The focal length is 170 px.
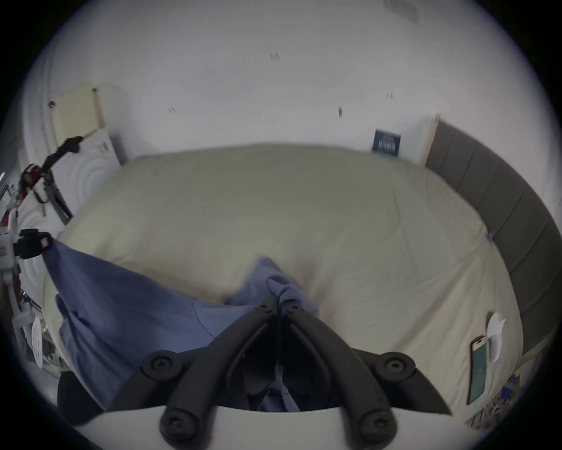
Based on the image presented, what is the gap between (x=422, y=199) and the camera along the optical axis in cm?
44.2

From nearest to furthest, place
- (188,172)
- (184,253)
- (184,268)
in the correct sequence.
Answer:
(184,268)
(184,253)
(188,172)

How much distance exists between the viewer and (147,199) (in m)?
0.459

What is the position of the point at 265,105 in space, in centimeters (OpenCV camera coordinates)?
(-8.2, -62.1, 71.5)

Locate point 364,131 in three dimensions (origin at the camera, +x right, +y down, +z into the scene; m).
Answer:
(0.465, -0.519, 0.756)

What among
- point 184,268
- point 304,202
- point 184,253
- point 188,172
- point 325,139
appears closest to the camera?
point 184,268

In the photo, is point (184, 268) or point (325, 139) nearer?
point (184, 268)

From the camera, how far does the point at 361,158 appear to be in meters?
0.682

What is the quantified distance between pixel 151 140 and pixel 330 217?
1.269m

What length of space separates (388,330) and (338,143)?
2.953 feet

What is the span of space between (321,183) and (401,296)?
0.379 metres

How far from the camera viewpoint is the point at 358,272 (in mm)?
281

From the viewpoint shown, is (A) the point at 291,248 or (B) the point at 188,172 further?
(B) the point at 188,172

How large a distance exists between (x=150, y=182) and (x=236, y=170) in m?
0.394

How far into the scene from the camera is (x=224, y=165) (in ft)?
1.974

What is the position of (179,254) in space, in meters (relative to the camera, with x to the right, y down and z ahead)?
(-0.214, 0.062, 0.307)

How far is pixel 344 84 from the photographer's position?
59.5 cm

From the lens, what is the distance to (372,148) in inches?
31.97

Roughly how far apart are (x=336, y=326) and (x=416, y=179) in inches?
27.70

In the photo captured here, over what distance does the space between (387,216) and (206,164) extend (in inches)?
26.80

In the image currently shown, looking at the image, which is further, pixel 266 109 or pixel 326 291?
pixel 266 109

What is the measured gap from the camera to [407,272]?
27.0cm

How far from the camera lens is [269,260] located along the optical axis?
303mm
